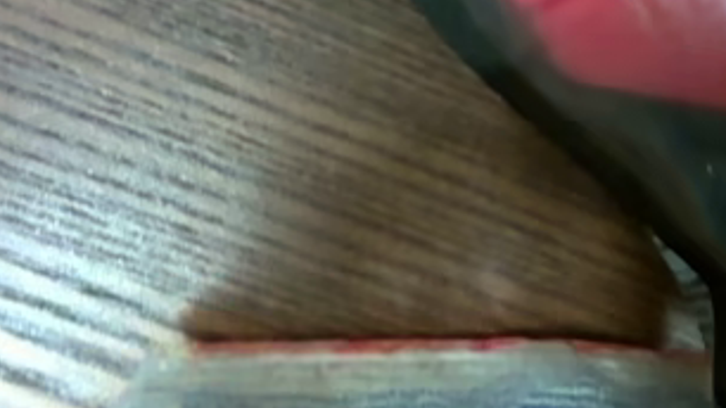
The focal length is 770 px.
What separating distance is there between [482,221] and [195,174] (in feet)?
0.119

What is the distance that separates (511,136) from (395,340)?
0.031 m

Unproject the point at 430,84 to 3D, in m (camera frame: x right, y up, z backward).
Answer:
(0.008, 0.014, -0.093)

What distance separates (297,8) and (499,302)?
0.044 meters

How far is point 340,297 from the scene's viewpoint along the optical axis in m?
0.104

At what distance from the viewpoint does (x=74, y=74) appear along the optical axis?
0.100 metres

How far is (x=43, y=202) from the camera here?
0.106 m

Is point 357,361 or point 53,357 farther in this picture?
point 53,357

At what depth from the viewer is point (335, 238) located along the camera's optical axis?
102mm

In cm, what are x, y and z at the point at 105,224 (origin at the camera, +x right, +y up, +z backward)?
(-3.2, -0.3, -10.6)

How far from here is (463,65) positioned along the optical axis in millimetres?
92

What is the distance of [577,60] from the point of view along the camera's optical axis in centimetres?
7.4

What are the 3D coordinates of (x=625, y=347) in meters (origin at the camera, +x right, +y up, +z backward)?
(0.036, -0.020, -0.100)

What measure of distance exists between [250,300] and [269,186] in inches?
0.65

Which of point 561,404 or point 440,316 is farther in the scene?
point 440,316

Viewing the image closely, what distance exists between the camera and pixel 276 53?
0.312ft

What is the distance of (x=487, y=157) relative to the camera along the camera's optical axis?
9.5 cm

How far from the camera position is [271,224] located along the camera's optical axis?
0.336 ft

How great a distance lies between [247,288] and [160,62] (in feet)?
0.099

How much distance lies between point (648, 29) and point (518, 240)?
0.036 meters
